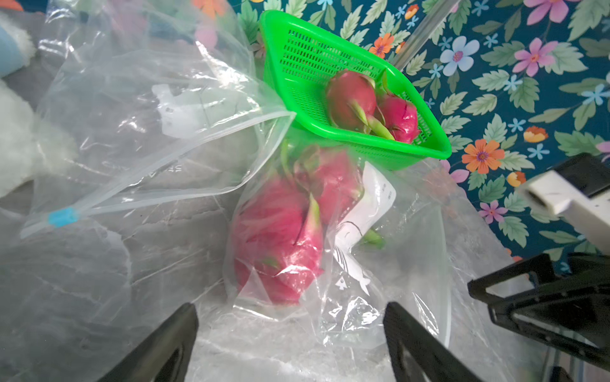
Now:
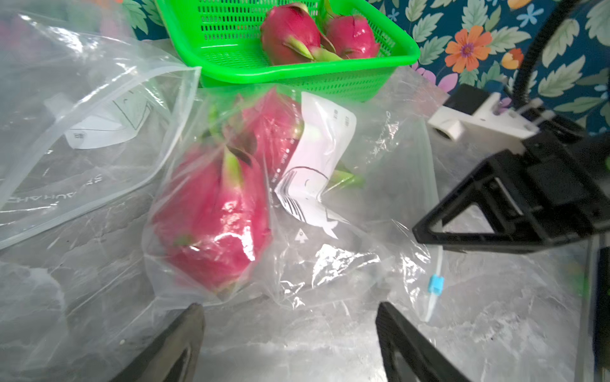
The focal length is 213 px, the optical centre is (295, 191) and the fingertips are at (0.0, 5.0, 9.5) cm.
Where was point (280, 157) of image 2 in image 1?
[340, 210]
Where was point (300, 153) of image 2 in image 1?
[354, 211]
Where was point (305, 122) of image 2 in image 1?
[364, 189]
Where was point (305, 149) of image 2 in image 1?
[358, 209]
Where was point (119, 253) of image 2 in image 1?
[181, 241]
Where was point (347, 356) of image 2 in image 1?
out of view
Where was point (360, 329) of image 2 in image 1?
[360, 375]
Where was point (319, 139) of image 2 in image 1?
[368, 203]
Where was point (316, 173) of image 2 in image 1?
[356, 229]
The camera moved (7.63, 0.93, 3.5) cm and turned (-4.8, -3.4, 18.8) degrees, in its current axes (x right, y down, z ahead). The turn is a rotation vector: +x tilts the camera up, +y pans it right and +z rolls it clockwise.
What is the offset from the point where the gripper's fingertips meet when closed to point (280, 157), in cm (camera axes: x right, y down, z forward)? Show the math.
Same point in image 1: (340, 210)
Lens distortion: small
With the camera's turn undone = (340, 210) rotated by (4.8, 3.4, -18.8) degrees = (354, 175)
Parallax in x = 354 − 280 = 74 px
Pixels from centre = 354 − 295 = 59 px
Depth = (focal length × move right − pixels from centre × move ahead) ÷ parallax = (213 × 7.63 − 59 × 3.5) ÷ 74 = (1625.19 − 206.5) ÷ 74 = 1418.69 ÷ 74 = 19.2 cm
Right of the camera ≈ -1.3 cm
Down from the camera ≈ -2.9 cm
Offset = (right, down, depth) − fingertips = (-1.3, -2.9, 19.2) − (0.0, 5.0, 9.5) = (-1.3, -7.9, 9.7) cm
Between the fingers? no
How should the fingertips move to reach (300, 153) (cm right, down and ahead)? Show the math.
Same point in image 1: (354, 211)
Lens distortion: small
With the camera's turn undone = (354, 211) rotated by (4.8, 3.4, -18.8) degrees = (368, 171)
Parallax in x = 368 − 300 = 68 px
Pixels from centre = 368 − 295 = 73 px
Depth = (focal length × move right − pixels from centre × move ahead) ÷ parallax = (213 × 7.63 − 73 × 3.5) ÷ 68 = (1625.19 − 255.5) ÷ 68 = 1369.69 ÷ 68 = 20.1 cm
Right of the camera ≈ 0.5 cm
Down from the camera ≈ -3.4 cm
Offset = (right, down, depth) − fingertips = (0.5, -3.4, 20.1) − (0.0, 5.0, 9.5) = (0.5, -8.4, 10.6) cm
Between the fingers? no
